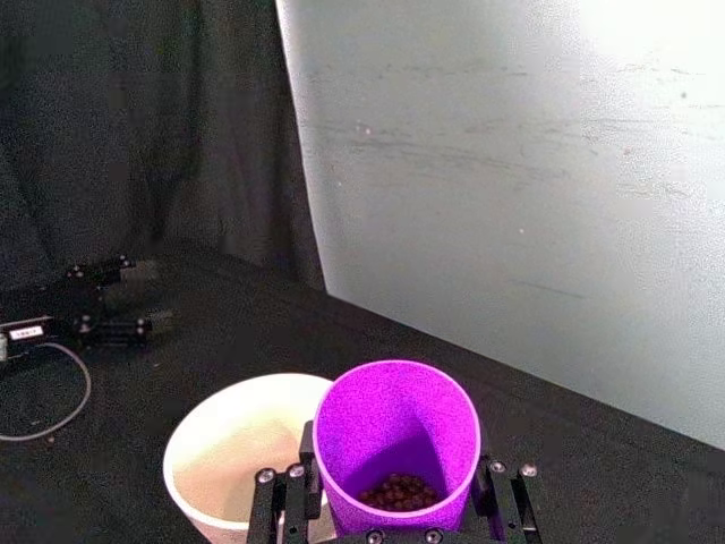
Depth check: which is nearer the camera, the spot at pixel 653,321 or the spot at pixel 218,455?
The spot at pixel 218,455

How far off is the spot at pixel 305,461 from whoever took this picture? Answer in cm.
Approx. 14.4 centimetres

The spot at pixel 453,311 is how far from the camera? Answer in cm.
Approx. 88.4 centimetres

